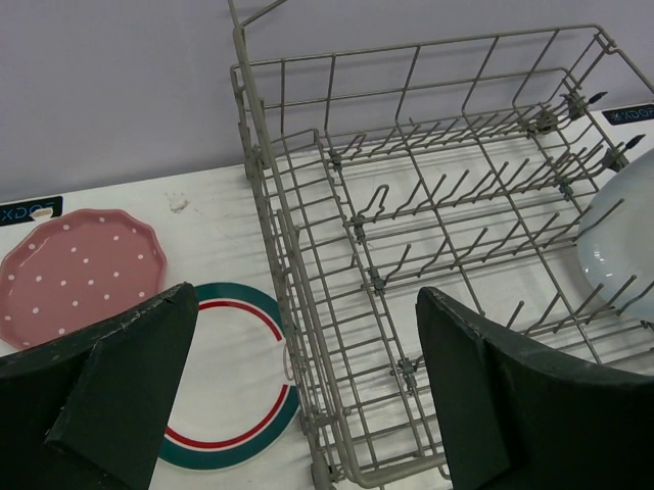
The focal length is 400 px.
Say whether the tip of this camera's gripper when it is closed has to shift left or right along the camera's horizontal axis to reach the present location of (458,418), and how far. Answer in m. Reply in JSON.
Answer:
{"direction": "right", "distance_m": 0.042}

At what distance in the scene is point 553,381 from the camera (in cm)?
6.2

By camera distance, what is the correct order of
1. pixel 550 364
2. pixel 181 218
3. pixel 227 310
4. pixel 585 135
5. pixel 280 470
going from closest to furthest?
pixel 550 364 → pixel 280 470 → pixel 227 310 → pixel 181 218 → pixel 585 135

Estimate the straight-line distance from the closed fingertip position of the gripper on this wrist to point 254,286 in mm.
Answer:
356

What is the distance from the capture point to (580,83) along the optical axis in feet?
1.890

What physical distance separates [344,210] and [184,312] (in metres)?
0.419

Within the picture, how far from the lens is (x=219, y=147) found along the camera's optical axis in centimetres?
55.3

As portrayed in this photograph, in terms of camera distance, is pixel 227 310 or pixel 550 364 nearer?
pixel 550 364

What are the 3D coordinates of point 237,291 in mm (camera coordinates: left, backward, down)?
(99, -485, 51)

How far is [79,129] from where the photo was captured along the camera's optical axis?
0.469 meters

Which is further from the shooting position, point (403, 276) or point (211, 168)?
point (211, 168)

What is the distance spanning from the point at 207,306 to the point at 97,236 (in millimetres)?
176

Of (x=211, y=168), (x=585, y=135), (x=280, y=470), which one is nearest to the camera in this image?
(x=280, y=470)

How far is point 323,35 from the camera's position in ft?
1.450

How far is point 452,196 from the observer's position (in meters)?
0.568

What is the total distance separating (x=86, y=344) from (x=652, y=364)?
0.611m

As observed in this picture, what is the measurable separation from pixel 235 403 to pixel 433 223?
1.108ft

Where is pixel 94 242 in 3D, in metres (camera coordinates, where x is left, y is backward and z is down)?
(0.284, -0.503, -0.009)

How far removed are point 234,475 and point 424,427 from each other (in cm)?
20.5

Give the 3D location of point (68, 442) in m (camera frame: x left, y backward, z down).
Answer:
(0.048, -0.076, 0.037)

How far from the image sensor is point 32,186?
0.525 meters

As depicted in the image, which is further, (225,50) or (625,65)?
(625,65)

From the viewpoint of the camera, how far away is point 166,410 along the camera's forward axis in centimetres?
12.3

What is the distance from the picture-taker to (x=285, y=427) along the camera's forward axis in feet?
1.358

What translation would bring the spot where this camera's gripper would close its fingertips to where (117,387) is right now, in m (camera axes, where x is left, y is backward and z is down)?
(0.042, 0.056, 0.016)

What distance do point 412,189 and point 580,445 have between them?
0.532 metres

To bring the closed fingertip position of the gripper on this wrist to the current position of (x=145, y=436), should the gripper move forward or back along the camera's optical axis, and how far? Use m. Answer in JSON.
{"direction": "back", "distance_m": 0.041}
